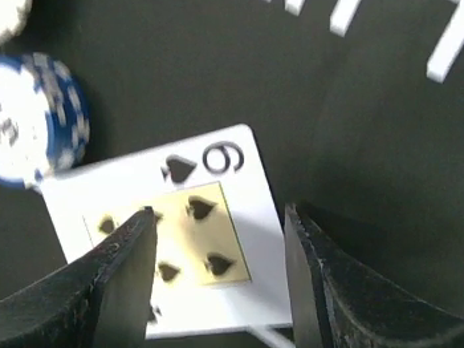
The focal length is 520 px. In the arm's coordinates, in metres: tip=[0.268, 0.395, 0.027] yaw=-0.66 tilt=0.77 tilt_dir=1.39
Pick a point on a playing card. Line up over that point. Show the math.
Playing card: at (220, 279)
Spot straight below the gripper: (236, 212)
Gap right in the image ~ -0.007 m
Gap up in the image ~ -0.024 m
Image right, in the arm's axes = (cos(yaw), sin(yaw)) = (cos(-0.66), sin(-0.66)) = (0.790, -0.613)
Image up, in the arm's axes = (-sin(yaw), cos(yaw)) = (0.613, 0.790)
Move = gap right * image right + gap up * image up = -0.007 * (0.790, -0.613) + (-0.024) * (0.613, 0.790) = (-0.020, -0.015) m
New position = tip + move = (0.268, 0.395) + (-0.020, -0.015) = (0.248, 0.380) m
Length of the move = sqrt((-0.020)**2 + (-0.015)**2) = 0.025 m
Lined up already (within 0.02 m)? 0.025 >= 0.02, so no
